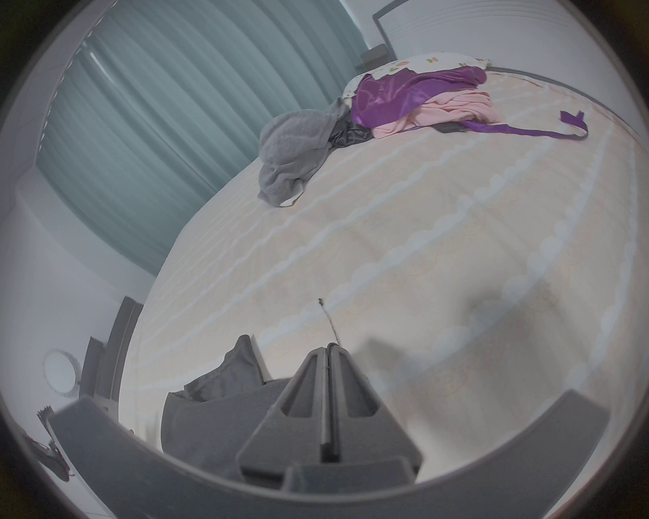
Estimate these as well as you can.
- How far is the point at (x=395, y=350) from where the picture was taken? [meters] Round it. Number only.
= 0.10
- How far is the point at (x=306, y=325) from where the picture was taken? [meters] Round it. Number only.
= 0.15
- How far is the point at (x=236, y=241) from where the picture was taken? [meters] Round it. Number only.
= 0.33
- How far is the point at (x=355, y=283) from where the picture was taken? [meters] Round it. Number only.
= 0.15
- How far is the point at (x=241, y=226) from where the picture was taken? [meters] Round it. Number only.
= 0.36
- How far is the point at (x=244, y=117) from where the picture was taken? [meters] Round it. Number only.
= 1.00
